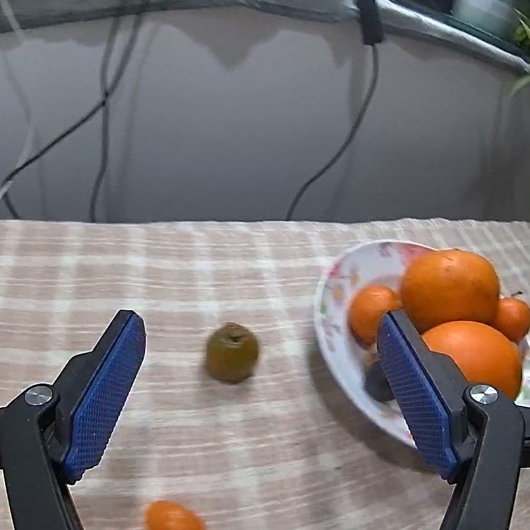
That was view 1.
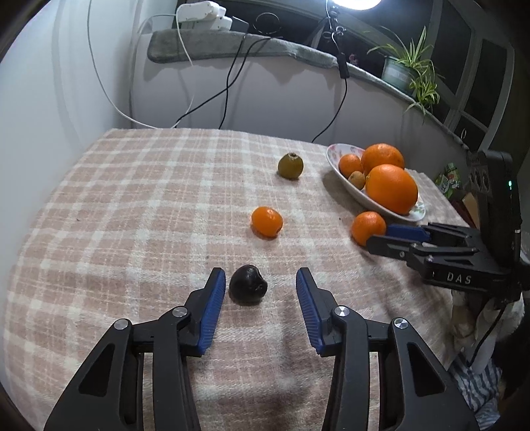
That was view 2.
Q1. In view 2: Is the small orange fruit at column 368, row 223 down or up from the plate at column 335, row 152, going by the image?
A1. Down.

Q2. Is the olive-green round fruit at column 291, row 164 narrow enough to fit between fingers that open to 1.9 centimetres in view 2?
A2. No.

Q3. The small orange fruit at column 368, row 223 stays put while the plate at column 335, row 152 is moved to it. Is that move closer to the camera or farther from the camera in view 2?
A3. Closer.

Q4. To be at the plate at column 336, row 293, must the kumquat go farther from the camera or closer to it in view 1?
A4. Farther.

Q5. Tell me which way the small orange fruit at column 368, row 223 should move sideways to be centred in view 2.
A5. Left.

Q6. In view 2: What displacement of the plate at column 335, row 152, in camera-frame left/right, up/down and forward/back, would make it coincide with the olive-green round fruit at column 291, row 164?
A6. Left by 8 centimetres, down by 4 centimetres, back by 5 centimetres.

